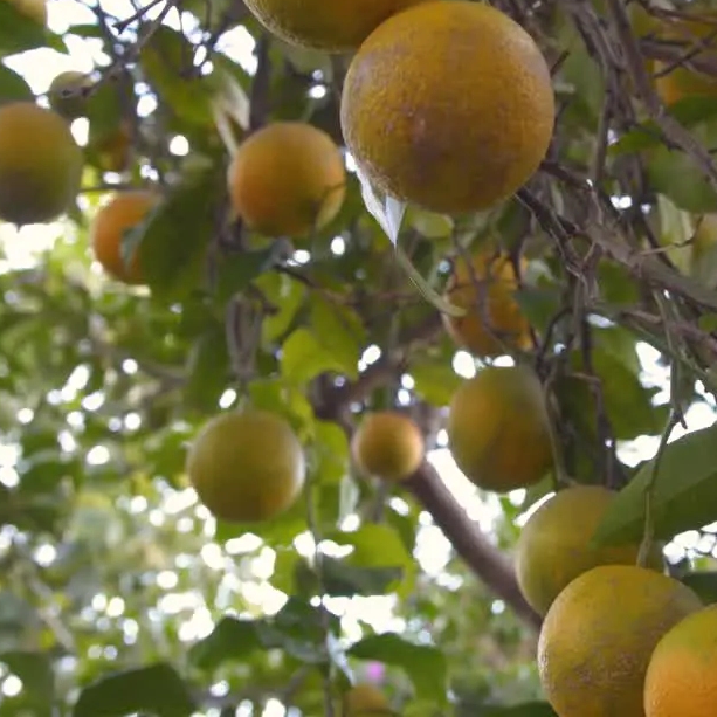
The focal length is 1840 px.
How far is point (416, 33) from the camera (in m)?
0.679
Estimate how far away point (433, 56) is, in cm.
67.2
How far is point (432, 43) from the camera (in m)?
0.674
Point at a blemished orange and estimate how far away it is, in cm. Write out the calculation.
Location: (449, 105)
Edges: (353, 56), (544, 157)
Size in the image = sqrt((544 - 353)^2 + (157 - 56)^2) = 216 px
True size ≈ 8.0 cm
Depth = focal length * true size / size in the image = 1840 * 8.0 / 216 = 68.1 cm
